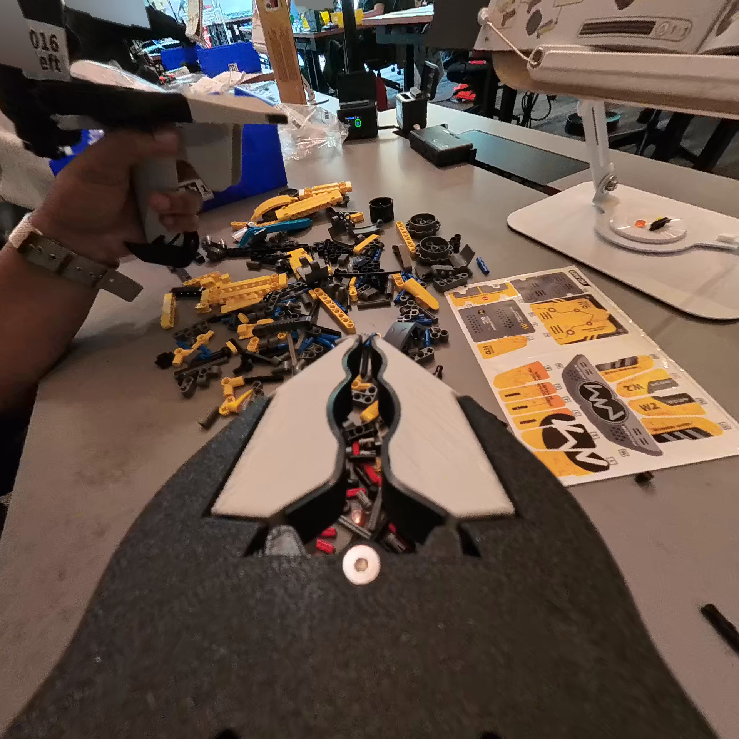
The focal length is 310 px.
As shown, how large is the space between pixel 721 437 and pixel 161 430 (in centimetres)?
36.2

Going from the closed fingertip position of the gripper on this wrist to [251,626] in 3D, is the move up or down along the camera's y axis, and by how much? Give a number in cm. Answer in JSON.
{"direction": "down", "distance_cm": 5.2}

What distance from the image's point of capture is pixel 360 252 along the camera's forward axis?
0.345 metres

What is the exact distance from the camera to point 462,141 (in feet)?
1.580

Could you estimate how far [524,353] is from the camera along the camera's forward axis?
0.237 m

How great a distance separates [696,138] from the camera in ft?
6.848

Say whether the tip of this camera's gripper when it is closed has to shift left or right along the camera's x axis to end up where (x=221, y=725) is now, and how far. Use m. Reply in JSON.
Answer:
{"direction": "left", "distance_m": 0.018}

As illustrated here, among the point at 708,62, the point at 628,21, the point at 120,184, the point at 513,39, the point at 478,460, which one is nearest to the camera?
the point at 478,460

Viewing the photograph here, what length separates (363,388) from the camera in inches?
8.92

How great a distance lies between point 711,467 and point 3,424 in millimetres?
527

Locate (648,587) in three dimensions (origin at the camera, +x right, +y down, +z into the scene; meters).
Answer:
(0.129, 0.101, 0.143)

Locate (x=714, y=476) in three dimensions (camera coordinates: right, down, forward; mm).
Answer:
(188, 58, 169)

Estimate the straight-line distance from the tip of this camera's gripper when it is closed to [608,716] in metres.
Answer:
0.131

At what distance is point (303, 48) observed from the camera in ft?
11.593

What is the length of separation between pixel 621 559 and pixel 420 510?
0.152 m

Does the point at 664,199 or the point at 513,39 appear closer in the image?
the point at 513,39

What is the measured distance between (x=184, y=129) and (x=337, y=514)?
11.31 inches

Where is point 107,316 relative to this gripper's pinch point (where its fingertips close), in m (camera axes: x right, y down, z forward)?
(-0.276, -0.041, 0.175)

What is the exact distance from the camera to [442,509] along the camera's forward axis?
65 millimetres

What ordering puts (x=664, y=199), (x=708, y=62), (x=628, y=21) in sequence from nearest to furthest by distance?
(x=708, y=62) < (x=628, y=21) < (x=664, y=199)

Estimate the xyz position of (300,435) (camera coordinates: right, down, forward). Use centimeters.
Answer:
(-1.8, 1.8, 8.3)

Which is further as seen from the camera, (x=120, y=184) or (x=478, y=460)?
(x=120, y=184)

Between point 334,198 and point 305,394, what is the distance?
383 millimetres

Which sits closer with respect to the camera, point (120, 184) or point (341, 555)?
point (341, 555)

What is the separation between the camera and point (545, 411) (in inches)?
8.07

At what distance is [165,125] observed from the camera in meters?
0.217

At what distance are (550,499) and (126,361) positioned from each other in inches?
13.23
